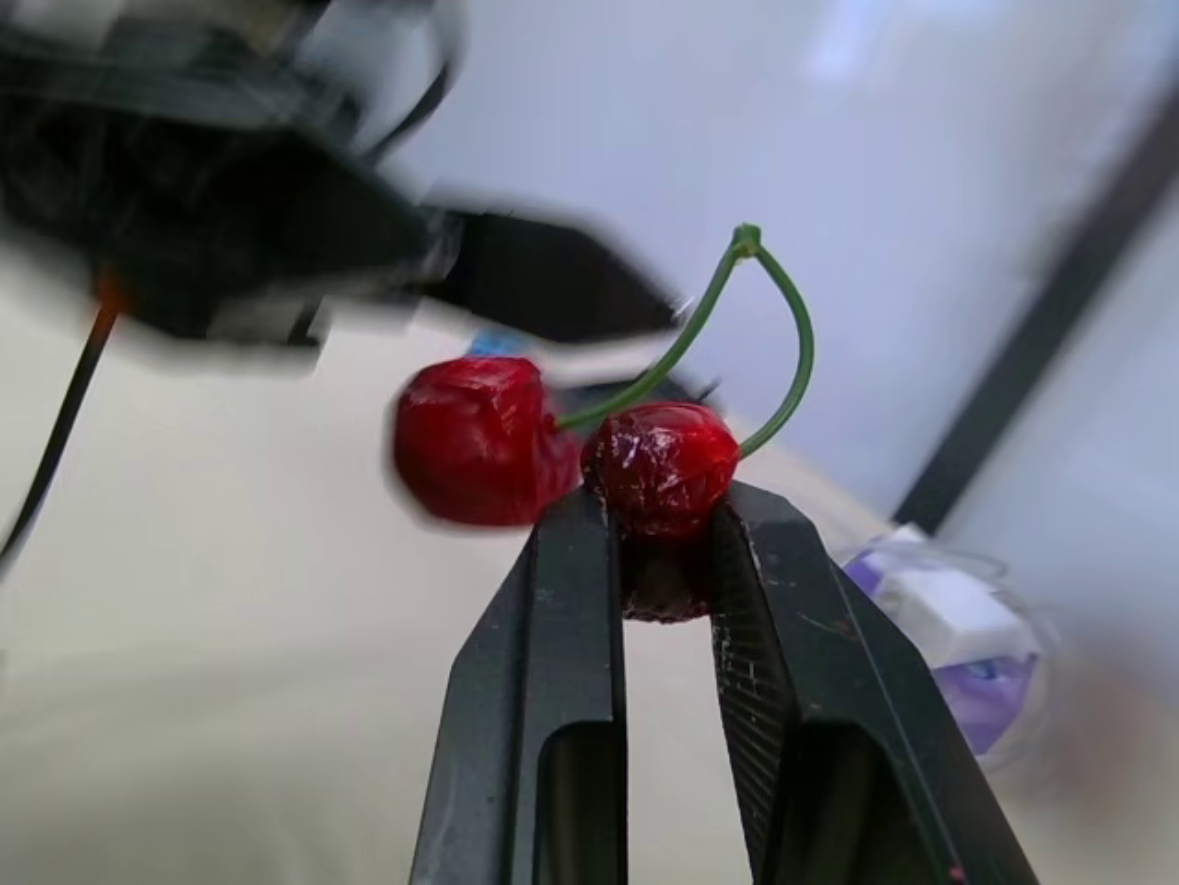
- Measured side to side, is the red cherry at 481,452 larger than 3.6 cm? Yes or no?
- No.
